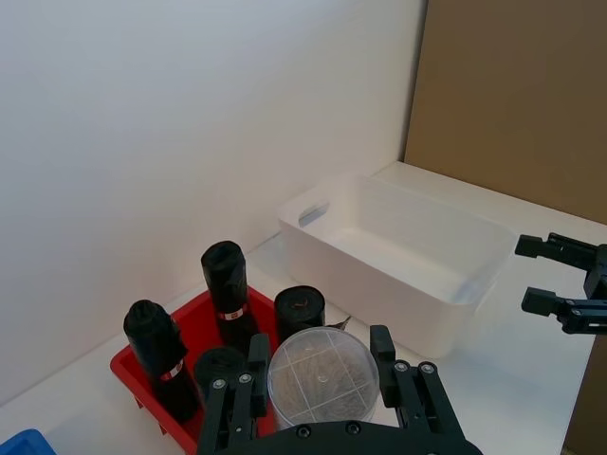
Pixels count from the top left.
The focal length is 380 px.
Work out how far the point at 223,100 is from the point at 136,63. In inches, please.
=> About 5 inches.
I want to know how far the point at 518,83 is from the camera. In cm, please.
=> 74 centimetres.
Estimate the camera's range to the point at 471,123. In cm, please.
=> The camera is 82 centimetres from the point at 471,123.
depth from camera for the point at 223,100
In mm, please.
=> 503 millimetres from the camera.
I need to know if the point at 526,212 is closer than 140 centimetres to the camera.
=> Yes.
